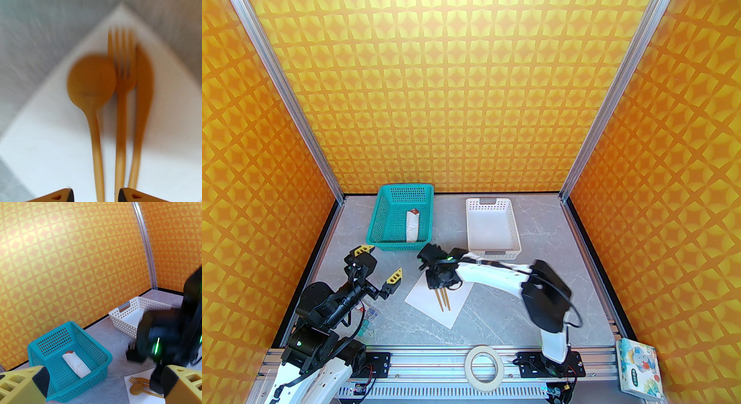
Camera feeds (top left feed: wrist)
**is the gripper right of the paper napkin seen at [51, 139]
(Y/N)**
Y

